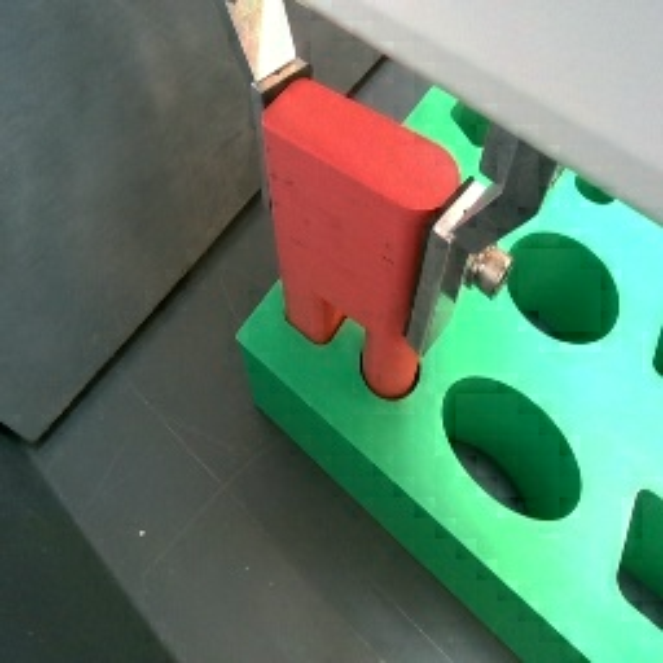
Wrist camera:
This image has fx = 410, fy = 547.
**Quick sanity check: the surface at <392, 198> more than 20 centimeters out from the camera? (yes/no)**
No

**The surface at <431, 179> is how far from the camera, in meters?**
Approx. 0.116 meters

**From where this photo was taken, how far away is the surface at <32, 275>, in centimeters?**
Approx. 21.6 centimeters

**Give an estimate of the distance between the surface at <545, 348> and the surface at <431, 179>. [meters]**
Approx. 0.104 meters

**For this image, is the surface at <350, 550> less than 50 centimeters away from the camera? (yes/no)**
Yes

